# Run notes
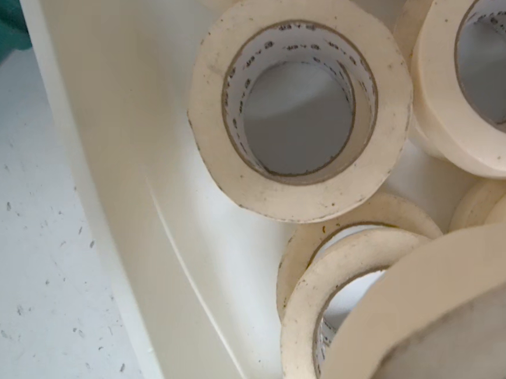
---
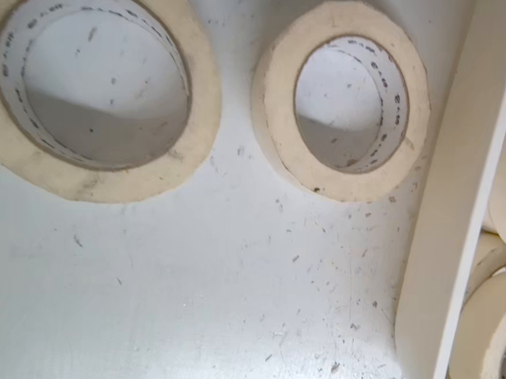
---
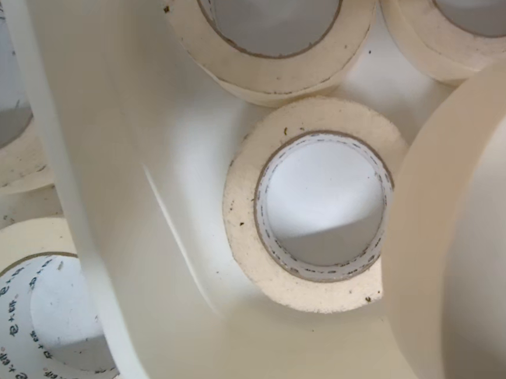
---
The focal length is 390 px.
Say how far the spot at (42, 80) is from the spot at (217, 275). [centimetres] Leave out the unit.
13.3
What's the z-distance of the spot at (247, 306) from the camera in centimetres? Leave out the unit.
25.8
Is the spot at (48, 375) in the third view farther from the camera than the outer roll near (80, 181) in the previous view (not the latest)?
yes
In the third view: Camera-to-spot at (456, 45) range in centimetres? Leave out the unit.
20.2
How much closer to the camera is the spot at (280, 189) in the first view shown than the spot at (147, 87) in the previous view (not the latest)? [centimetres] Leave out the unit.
4.9
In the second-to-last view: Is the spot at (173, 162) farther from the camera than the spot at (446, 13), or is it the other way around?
spot at (446, 13)
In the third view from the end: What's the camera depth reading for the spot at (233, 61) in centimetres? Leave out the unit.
21.5
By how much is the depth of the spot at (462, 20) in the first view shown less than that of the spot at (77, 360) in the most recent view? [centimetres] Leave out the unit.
9.5
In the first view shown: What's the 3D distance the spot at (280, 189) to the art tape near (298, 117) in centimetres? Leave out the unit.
8.8
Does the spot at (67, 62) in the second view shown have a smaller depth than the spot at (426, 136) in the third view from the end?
no
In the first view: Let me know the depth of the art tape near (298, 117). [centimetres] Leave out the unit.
27.7
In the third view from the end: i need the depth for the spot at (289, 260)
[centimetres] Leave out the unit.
23.8
